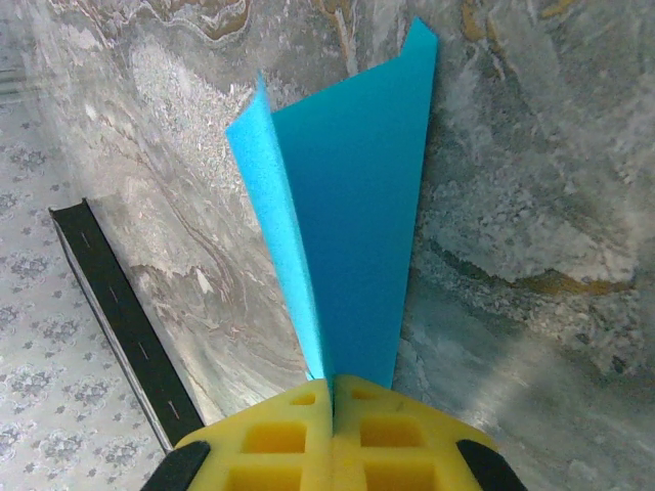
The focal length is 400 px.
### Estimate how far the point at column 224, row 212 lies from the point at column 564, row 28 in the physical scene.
150mm

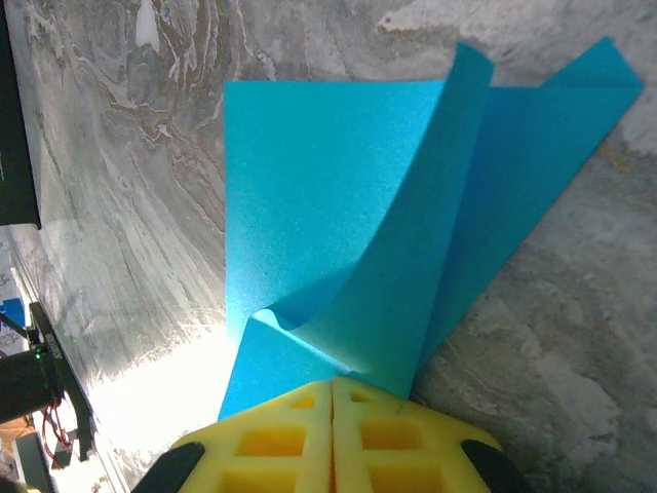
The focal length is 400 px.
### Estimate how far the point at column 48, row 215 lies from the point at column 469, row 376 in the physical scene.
374mm

